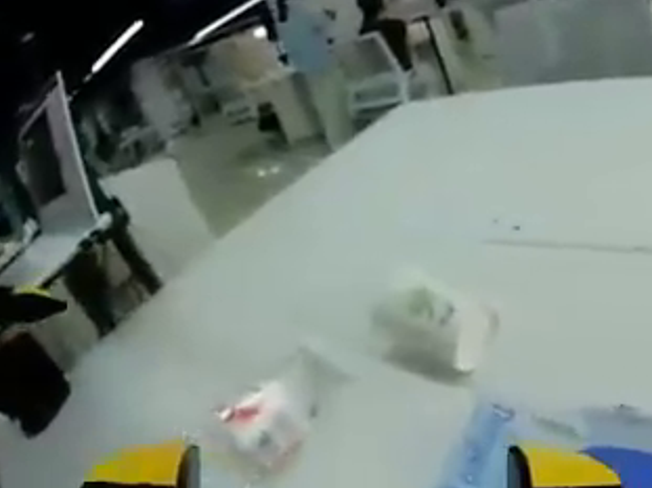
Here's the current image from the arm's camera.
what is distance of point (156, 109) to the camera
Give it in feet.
15.5

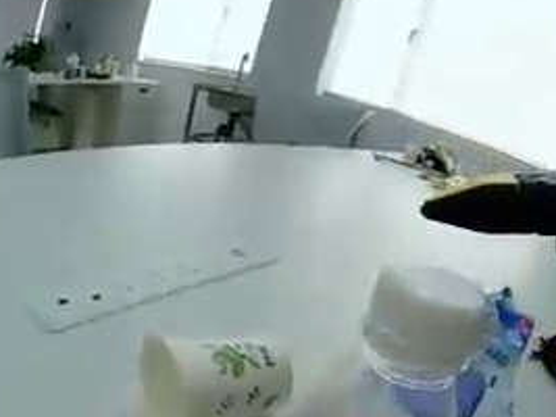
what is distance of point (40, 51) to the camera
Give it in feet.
9.7

